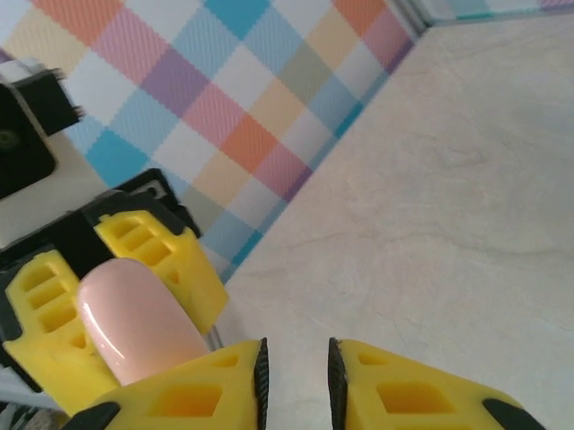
### What's the camera depth reading for the spot at pixel [247, 136]? Use a full sentence.
Along the camera's viewing axis, the spot at pixel [247, 136] is 0.758 metres out.

### What's the depth of the case at [127, 316] in this frame? Use a full sentence.
In camera coordinates, the case at [127, 316] has a depth of 0.093 metres.

### For the spot at pixel [383, 98] and the spot at pixel [536, 163], which is farther from the camera? Use a full sentence.
Comparing the spot at pixel [383, 98] with the spot at pixel [536, 163], the object at greater depth is the spot at pixel [383, 98].

### From the viewpoint of this shot, is the spot at pixel [450, 396] under 0.03 metres away?
no

### Tell me whether the spot at pixel [443, 246] is closer to the camera than the spot at pixel [547, 269].
no

